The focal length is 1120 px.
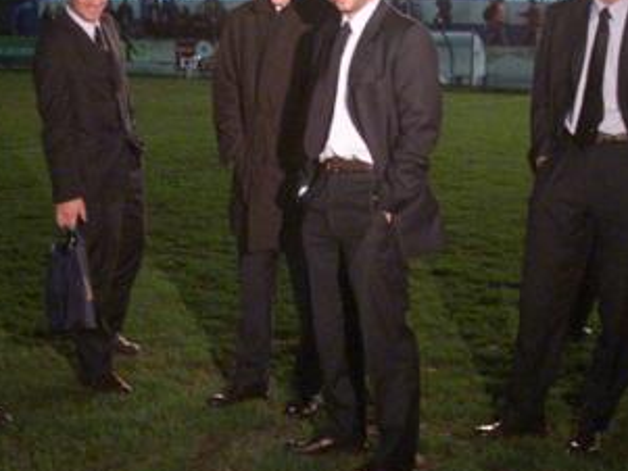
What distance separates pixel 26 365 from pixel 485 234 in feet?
15.0

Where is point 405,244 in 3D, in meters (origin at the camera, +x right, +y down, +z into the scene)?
(0.35, 0.04, 4.30)

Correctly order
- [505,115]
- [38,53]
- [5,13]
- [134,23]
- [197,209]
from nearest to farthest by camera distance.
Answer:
[38,53]
[197,209]
[505,115]
[134,23]
[5,13]

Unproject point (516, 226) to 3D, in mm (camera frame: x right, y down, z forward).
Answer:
(1763, -82, 9753)

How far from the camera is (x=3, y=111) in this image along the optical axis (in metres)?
18.7

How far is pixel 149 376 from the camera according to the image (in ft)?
19.3

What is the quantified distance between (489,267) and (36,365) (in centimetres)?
361

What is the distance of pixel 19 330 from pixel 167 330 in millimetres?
884

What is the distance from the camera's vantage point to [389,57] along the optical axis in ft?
13.8

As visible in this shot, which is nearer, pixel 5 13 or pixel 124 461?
pixel 124 461

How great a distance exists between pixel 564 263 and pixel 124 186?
2.26 m

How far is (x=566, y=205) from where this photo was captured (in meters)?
4.79

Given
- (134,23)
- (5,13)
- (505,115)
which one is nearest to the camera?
(505,115)

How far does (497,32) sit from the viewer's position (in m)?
25.5

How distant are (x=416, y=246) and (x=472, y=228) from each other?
17.9ft

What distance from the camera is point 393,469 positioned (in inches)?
177

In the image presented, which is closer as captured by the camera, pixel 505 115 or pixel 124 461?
pixel 124 461

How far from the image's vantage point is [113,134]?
559 cm

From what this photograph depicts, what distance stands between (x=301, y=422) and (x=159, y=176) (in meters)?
7.47

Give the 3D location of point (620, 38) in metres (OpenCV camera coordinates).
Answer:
(1.27, -0.82, 4.65)

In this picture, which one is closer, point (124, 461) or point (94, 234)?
point (124, 461)

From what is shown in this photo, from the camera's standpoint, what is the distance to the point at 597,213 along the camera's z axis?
15.5 ft

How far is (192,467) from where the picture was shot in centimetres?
469
